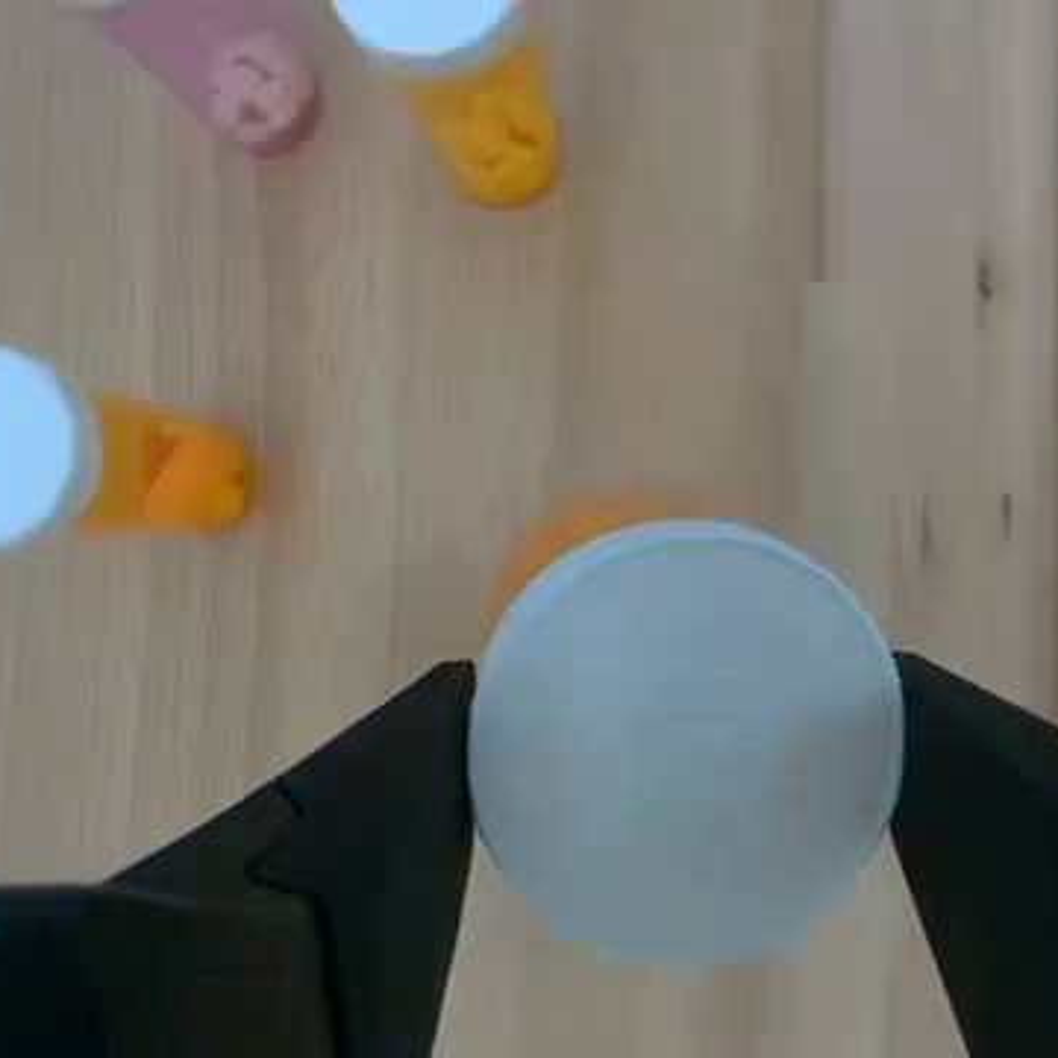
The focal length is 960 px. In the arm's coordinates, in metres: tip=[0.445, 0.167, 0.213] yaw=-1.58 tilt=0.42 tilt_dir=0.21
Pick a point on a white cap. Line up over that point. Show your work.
White cap: pixel (686, 721)
Where the gripper would land: (670, 704)
Gap right in the picture ≈ 0.002 m
Gap up in the picture ≈ 0.000 m
Picture right, in the arm's axes = (cos(yaw), sin(yaw)) = (cos(-1.58), sin(-1.58)) = (-0.009, -1.000)
Picture up, in the arm's axes = (-sin(yaw), cos(yaw)) = (1.000, -0.009)
Move = gap right × picture right + gap up × picture up = 0.002 × (-0.009, -1.000) + 0.000 × (1.000, -0.009) = (0.000, -0.002) m
Target = tip + move = (0.445, 0.167) + (0.000, -0.002) = (0.445, 0.165) m
Distance to move = √(0.000² + (-0.002)²) = 0.002 m
Lined up before moving (within 0.02 m)? 0.002 < 0.02, so yes
